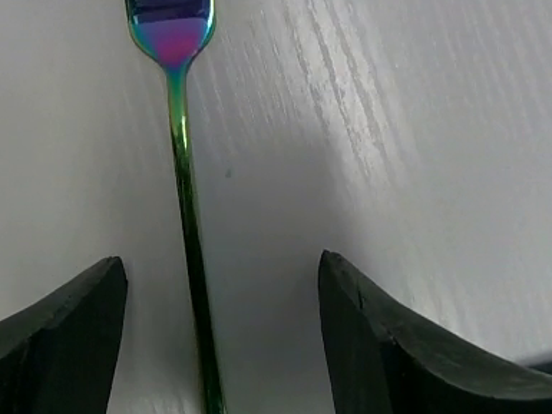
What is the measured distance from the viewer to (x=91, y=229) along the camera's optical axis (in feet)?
0.504

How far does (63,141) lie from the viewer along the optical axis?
15.2cm

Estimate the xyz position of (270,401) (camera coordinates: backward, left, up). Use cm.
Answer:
(-15.4, 0.2, -5.2)

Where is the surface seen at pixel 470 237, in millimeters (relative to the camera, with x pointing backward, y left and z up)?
(-148, -50, -8)

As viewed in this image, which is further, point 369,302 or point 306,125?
point 306,125

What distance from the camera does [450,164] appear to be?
14.7 cm

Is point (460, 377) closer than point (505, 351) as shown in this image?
Yes

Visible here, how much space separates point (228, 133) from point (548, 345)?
0.099 m

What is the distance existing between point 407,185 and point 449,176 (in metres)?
0.011

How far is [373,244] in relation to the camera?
0.150 meters

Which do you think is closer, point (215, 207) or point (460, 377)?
point (460, 377)

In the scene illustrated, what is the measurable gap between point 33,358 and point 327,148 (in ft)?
0.296

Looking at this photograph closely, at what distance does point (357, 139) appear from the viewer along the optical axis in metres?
0.148

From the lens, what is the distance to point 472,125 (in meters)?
0.146

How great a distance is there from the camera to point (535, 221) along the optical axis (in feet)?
0.482

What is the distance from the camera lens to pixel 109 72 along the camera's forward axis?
150mm

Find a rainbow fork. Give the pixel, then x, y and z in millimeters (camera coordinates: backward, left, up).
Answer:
(169, 29), at (-143, 27, 46)

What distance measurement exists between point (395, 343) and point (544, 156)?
0.083 metres
